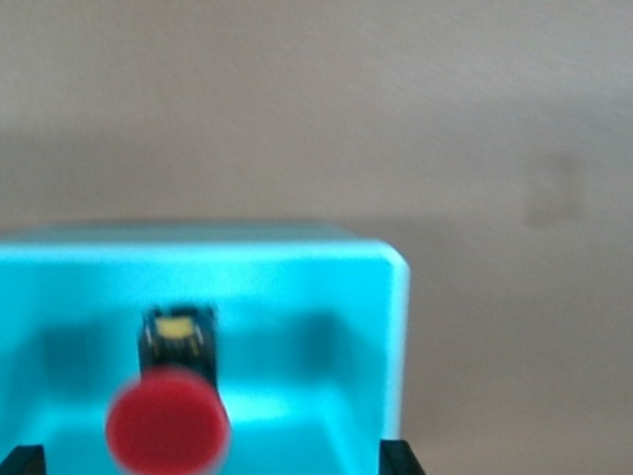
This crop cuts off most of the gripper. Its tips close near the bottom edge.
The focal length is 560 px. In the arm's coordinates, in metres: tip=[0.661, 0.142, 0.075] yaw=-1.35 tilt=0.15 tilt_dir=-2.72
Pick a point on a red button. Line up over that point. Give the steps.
Red button: at (167, 429)
Spot straight below the gripper: (216, 451)
Error right in the image: about -0.014 m
Error up in the image: about 0.007 m
Image right, in the arm's axes = (cos(yaw), sin(yaw)) = (cos(-1.35), sin(-1.35)) = (0.219, -0.976)
Image up, in the arm's axes = (-sin(yaw), cos(yaw)) = (0.976, 0.219)
Move = error right * image right + error up * image up = -0.014 * (0.219, -0.976) + 0.007 * (0.976, 0.219) = (0.004, 0.015) m
New position = tip + move = (0.661, 0.142) + (0.004, 0.015) = (0.665, 0.157) m
Distance to move = sqrt(0.004^2 + 0.015^2) = 0.016 m
Lined up to begin with (within 0.02 m)? 0.016 < 0.02, so yes
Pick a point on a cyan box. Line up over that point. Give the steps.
Cyan box: at (35, 313)
Spot straight below the gripper: (216, 451)
Error right in the image: about -0.078 m
Error up in the image: about 0.018 m
Image right, in the arm's axes = (cos(yaw), sin(yaw)) = (cos(-1.35), sin(-1.35)) = (0.219, -0.976)
Image up, in the arm's axes = (-sin(yaw), cos(yaw)) = (0.976, 0.219)
Move = error right * image right + error up * image up = -0.078 * (0.219, -0.976) + 0.018 * (0.976, 0.219) = (0.000, 0.080) m
New position = tip + move = (0.661, 0.142) + (0.000, 0.080) = (0.661, 0.222) m
Distance to move = sqrt(0.000^2 + 0.080^2) = 0.080 m
Lined up to begin with (within 0.02 m)? 0.080 >= 0.02, so no
